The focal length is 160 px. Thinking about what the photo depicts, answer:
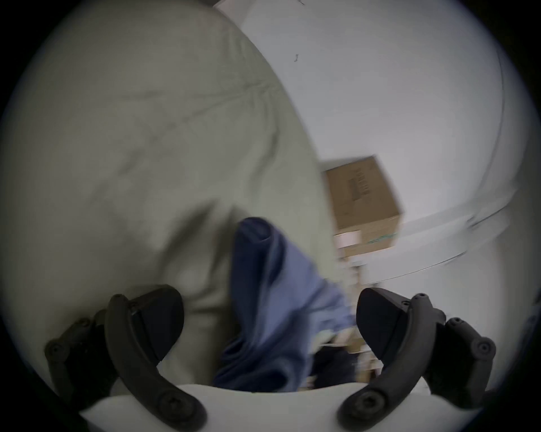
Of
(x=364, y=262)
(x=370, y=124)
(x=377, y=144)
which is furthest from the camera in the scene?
(x=364, y=262)

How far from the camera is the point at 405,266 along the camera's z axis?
2283mm

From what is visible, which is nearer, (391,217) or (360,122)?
(391,217)

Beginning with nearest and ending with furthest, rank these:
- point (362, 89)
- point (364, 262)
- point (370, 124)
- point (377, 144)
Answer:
point (362, 89)
point (370, 124)
point (377, 144)
point (364, 262)

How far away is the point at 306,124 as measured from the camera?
991 millimetres

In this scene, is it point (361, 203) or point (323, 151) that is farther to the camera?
point (323, 151)

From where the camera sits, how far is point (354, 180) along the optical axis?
111.6 cm

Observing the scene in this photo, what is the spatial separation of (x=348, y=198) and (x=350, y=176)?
22.2 centimetres

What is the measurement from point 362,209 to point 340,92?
796 mm

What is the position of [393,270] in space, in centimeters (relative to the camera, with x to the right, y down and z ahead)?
(236.3, 103.9, 238.1)

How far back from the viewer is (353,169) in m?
1.172

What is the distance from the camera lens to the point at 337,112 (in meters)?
0.883

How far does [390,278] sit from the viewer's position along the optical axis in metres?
2.384

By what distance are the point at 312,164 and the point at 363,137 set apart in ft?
2.405

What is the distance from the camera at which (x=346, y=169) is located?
1209mm

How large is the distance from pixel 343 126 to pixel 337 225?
71.8 cm

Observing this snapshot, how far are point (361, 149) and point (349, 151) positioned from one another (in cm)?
10.8

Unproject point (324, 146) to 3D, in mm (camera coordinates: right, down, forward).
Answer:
(416, -547, 1133)

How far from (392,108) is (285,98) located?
87.1cm

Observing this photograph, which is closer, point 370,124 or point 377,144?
point 370,124

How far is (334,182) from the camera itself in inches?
47.28

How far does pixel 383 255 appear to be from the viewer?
254.2 cm

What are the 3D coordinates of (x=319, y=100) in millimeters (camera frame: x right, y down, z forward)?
(318, -757, 835)
